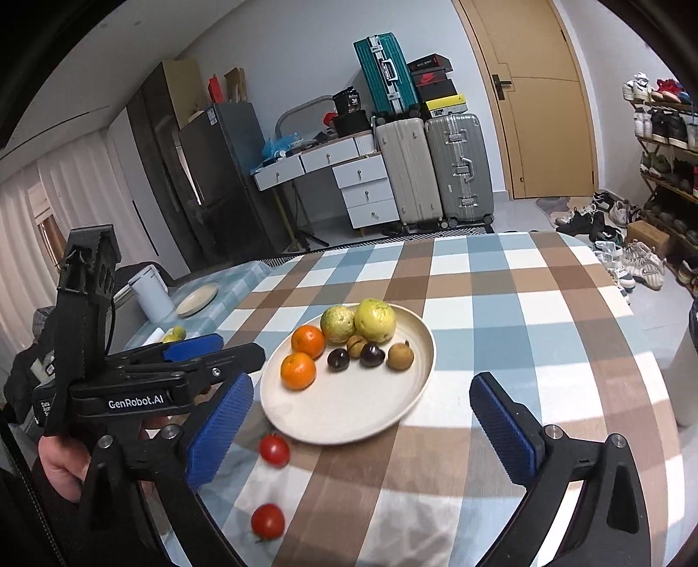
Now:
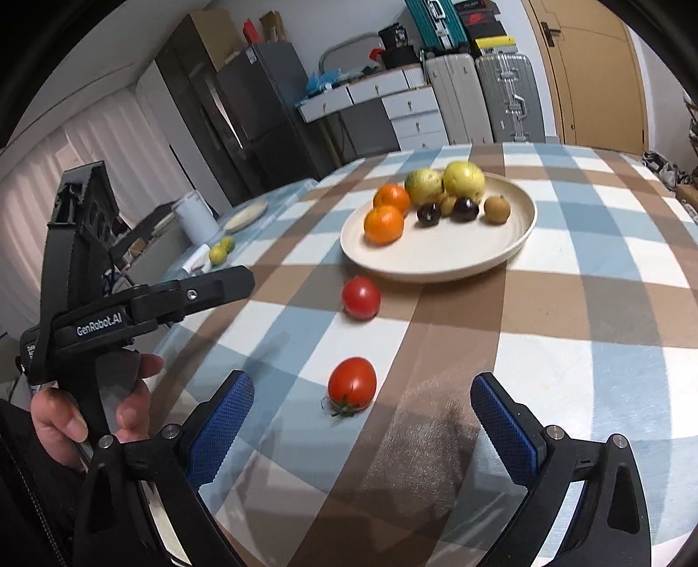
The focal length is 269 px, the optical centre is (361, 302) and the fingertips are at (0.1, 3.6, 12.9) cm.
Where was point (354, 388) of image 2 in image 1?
[268, 525]
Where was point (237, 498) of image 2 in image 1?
out of view
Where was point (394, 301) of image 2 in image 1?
[302, 451]
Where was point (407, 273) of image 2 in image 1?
[308, 439]
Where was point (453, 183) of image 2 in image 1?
[362, 328]
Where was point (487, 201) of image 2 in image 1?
[391, 348]
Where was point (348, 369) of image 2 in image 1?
[264, 511]
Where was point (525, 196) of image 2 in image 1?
[430, 339]
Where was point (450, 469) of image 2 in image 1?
out of view
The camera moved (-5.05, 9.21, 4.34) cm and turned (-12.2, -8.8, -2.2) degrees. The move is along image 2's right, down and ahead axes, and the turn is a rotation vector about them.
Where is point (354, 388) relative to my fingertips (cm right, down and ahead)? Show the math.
Match in image 1: (268, 525)
Lens distortion: too large to triangulate
Estimated depth ≈ 14.7 cm
Right of the camera ≈ -0.4 cm
Down from the camera ≈ 4.9 cm
Offset = (right, down, depth) - fingertips = (-0.4, 4.9, 14.7) - (0.1, 3.6, 12.9) = (-0.5, 1.3, 1.8) cm
Would closing now pinch that exact spot? maybe
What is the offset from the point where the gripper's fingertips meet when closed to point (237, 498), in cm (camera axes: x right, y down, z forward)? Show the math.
Match in image 1: out of view, so can't triangulate
Estimated depth ≈ 13.1 cm
Right of the camera ≈ -8.4 cm
Down from the camera ≈ 13.4 cm
Offset = (right, down, depth) - fingertips = (-8.4, 13.4, 13.1) - (0.1, 3.6, 12.9) = (-8.5, 9.8, 0.2) cm
Would closing now pinch that exact spot? no
